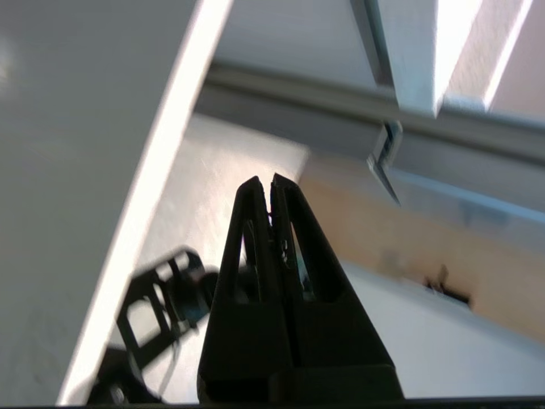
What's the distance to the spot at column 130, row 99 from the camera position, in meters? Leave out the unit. 0.173
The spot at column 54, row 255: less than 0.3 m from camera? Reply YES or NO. YES
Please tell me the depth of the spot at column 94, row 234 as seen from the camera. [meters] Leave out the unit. 0.171
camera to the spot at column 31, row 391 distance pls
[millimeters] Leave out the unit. 176
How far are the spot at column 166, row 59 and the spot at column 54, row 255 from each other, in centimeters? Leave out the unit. 11.3
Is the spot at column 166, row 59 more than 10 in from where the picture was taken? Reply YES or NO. NO
